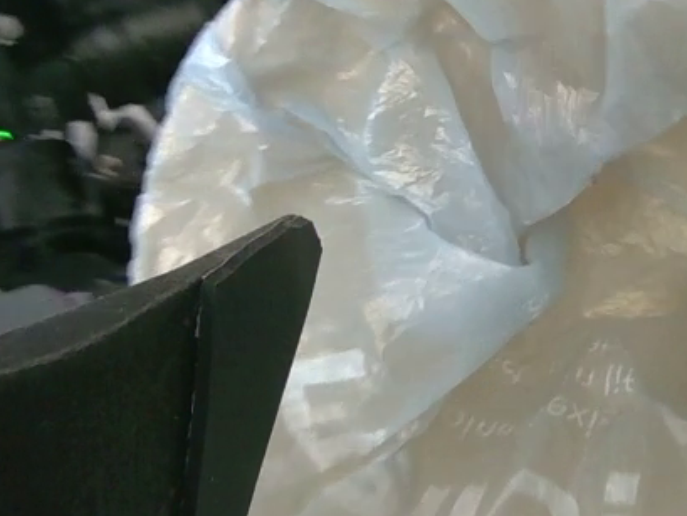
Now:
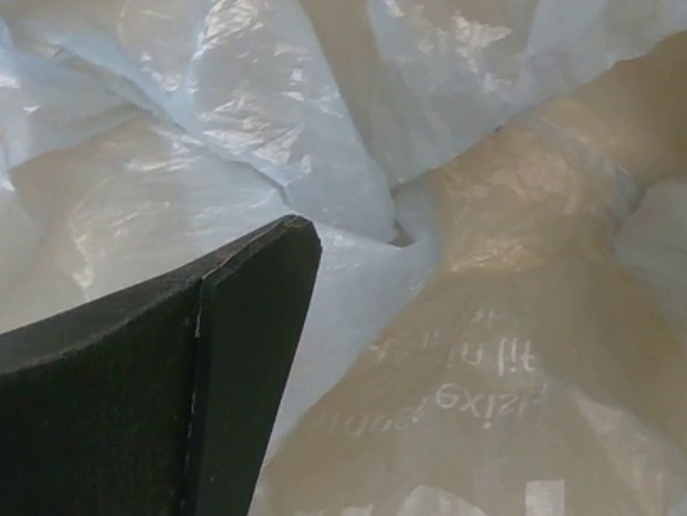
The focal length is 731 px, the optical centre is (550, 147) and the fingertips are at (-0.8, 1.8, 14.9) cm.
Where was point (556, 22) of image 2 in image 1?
[616, 81]
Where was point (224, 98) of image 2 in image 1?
[388, 147]
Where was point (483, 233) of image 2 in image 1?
[615, 286]
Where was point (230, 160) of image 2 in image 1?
[392, 194]
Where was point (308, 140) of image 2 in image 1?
[447, 180]
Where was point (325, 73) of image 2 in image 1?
[460, 130]
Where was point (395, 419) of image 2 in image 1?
[517, 425]
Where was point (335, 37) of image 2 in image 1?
[475, 106]
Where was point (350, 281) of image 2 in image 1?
[471, 292]
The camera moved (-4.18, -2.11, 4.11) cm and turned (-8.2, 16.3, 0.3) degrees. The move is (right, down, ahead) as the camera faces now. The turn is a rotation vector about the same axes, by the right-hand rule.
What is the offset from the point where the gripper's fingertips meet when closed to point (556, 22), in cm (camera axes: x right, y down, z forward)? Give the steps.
In image 1: (616, 81)
Lens distortion: small
Corrected for the turn = (616, 81) rotated by (8.2, -16.3, -0.3) degrees = (404, -29)
Parallax in x = 404 - 556 = -152 px
Pixels from centre = 404 - 550 = -146 px
Depth = (focal length * move right - pixels from centre * move ahead) / parallax = (731 * (-4.18) - (-146) * 4.11) / (-152) = (-3055.58 - (-600.06)) / (-152) = -2455.52 / (-152) = 16.2 cm
Right of the camera = (x - centre x) * depth / focal length = (556 - 550) * 16.2 / 731 = 0.1 cm
Down from the camera = (y - centre y) * depth / focal length = (22 - 147) * 16.2 / 731 = -2.8 cm
Offset = (right, down, depth) - fingertips = (0.1, -2.8, 16.2) - (-0.8, 1.8, 14.9) = (0.9, -4.6, 1.3) cm
Would the fingertips close on that exact spot? no
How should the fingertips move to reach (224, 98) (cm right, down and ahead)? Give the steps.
In image 1: (388, 147)
Lens distortion: small
Corrected for the turn = (388, 147) rotated by (8.2, -16.3, -0.3) degrees = (144, 36)
Parallax in x = 144 - 224 = -80 px
Pixels from centre = 144 - 550 = -406 px
Depth = (focal length * move right - pixels from centre * move ahead) / parallax = (731 * (-4.18) - (-406) * 4.11) / (-80) = (-3055.58 - (-1668.66)) / (-80) = -1386.92 / (-80) = 17.3 cm
Right of the camera = (x - centre x) * depth / focal length = (224 - 550) * 17.3 / 731 = -7.7 cm
Down from the camera = (y - centre y) * depth / focal length = (98 - 147) * 17.3 / 731 = -1.2 cm
Offset = (right, down, depth) - fingertips = (-7.7, -1.2, 17.3) - (-0.8, 1.8, 14.9) = (-6.9, -3.0, 2.4) cm
Would the fingertips close on that exact spot? no
